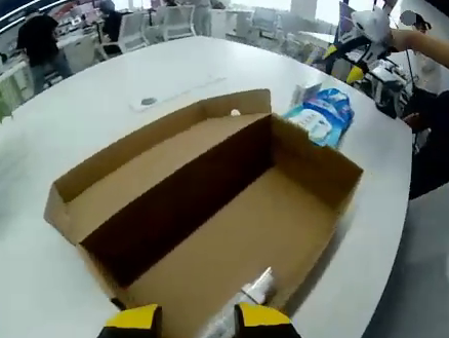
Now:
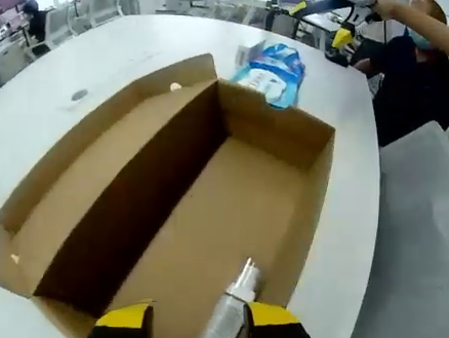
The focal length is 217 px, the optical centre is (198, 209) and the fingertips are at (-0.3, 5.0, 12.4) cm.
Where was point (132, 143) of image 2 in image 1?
[192, 151]
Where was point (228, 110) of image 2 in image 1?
[276, 143]
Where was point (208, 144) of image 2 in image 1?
[252, 169]
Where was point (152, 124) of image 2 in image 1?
[208, 141]
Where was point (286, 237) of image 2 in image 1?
[304, 257]
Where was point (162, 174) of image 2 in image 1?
[209, 184]
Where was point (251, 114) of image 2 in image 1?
[295, 149]
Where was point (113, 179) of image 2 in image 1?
[164, 178]
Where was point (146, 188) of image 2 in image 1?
[193, 192]
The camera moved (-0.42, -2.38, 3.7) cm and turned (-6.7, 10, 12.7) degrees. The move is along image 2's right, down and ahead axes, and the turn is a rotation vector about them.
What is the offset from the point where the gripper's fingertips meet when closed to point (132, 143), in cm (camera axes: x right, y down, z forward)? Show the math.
In image 1: (192, 151)
Lens distortion: too large to triangulate
Depth ~ 19.3 cm
Right of the camera ~ -6.3 cm
Down from the camera ~ -6.3 cm
Offset = (right, down, depth) - fingertips = (-6.3, -6.3, 19.3) - (-0.3, 5.0, 12.4) = (-6.0, -11.3, 6.9) cm
Between the fingers? no
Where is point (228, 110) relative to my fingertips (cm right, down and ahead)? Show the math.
In image 1: (276, 143)
Lens distortion: too large to triangulate
Depth ~ 25.6 cm
Right of the camera ~ 3.7 cm
Down from the camera ~ -12.7 cm
Offset = (right, down, depth) - fingertips = (3.7, -12.7, 25.6) - (-0.3, 5.0, 12.4) = (4.0, -17.7, 13.2) cm
Between the fingers? no
